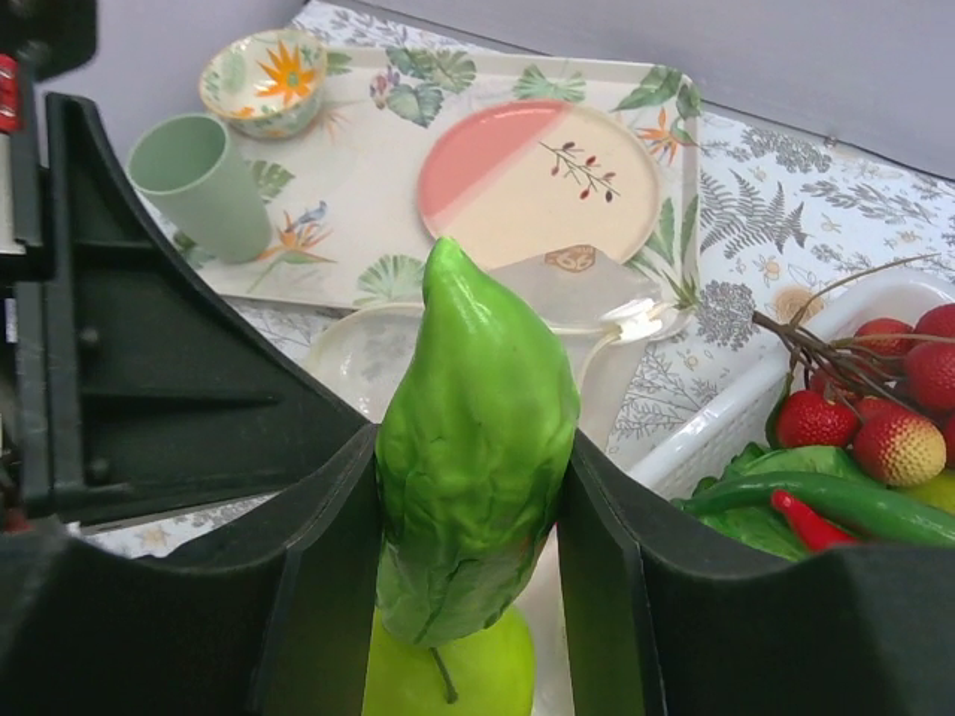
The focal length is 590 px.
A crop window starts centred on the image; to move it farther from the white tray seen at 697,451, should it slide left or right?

left

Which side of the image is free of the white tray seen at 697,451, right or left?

left

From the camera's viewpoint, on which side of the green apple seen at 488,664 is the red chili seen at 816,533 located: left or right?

right

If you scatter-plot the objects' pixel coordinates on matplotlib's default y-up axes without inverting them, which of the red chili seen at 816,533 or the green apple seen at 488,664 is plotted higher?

the green apple

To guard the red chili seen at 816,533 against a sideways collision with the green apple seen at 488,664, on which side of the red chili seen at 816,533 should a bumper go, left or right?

left

